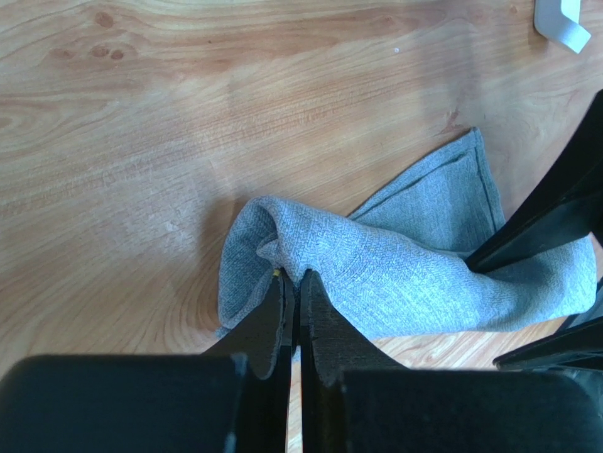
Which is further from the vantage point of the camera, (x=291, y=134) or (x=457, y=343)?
(x=457, y=343)

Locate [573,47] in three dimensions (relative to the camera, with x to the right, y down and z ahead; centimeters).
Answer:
(19.6, -12.9, 29.3)

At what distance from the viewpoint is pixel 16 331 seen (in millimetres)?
124

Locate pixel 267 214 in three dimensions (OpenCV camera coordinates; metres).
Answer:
(-0.013, -0.004, 0.157)

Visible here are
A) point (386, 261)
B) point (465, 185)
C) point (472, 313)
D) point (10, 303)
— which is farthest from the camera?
point (465, 185)

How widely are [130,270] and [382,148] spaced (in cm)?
13.8

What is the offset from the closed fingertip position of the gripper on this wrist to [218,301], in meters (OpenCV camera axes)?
(-0.031, 0.009, 0.011)

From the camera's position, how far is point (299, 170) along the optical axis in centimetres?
18.5

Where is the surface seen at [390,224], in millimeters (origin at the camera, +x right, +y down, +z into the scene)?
(47, -1, 218)

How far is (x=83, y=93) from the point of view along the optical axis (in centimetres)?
13.3

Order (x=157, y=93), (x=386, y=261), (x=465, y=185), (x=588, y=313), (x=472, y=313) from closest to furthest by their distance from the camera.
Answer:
1. (x=157, y=93)
2. (x=386, y=261)
3. (x=472, y=313)
4. (x=465, y=185)
5. (x=588, y=313)

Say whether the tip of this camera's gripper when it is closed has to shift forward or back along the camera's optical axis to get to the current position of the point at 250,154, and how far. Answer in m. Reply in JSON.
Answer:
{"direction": "forward", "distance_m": 0.021}

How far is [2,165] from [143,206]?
0.04 meters

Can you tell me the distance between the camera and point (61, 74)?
0.423ft

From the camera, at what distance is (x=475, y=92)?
264 millimetres

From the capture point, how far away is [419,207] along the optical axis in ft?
0.76

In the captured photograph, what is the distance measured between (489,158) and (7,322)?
27.6cm

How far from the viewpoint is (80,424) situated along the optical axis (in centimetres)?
3.0

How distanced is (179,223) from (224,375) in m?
0.13

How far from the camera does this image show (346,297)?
16.7 centimetres

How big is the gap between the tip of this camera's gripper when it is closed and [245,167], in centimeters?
5.4

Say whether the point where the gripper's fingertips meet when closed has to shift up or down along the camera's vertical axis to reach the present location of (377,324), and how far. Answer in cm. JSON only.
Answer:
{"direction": "down", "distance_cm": 2.3}

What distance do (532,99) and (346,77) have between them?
0.19 m

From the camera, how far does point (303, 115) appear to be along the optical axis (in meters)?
0.18

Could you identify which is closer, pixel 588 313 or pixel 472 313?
pixel 472 313

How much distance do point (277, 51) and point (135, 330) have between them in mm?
127

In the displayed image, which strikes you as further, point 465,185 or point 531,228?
point 465,185
